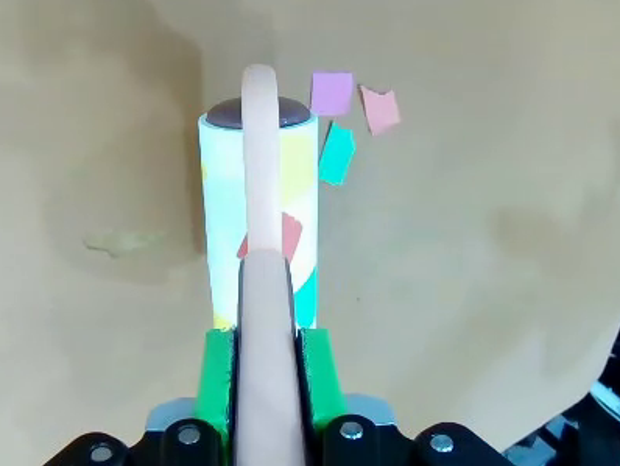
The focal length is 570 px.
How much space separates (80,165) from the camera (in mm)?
230

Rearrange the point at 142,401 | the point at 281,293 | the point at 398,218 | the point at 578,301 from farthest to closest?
1. the point at 578,301
2. the point at 398,218
3. the point at 142,401
4. the point at 281,293

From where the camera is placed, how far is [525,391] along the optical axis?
581mm

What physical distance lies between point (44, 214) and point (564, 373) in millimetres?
610

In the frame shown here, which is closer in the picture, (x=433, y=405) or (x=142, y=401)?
(x=142, y=401)

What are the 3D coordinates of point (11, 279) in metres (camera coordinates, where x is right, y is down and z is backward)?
(-0.136, 0.022, -0.233)

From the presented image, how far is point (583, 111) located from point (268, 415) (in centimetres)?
40.5

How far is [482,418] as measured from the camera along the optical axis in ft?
1.79

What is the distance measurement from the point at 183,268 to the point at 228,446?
17.7cm

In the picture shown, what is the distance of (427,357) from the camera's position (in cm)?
43.7

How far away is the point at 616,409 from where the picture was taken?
164.7cm

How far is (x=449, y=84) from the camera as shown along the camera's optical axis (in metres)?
0.33

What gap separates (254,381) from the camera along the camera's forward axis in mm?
127

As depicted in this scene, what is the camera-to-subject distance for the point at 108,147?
234mm

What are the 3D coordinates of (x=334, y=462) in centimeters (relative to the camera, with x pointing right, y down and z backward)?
(0.5, 4.2, -9.8)

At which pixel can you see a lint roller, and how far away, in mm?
(228, 206), 197 mm

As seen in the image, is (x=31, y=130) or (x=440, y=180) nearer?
(x=31, y=130)
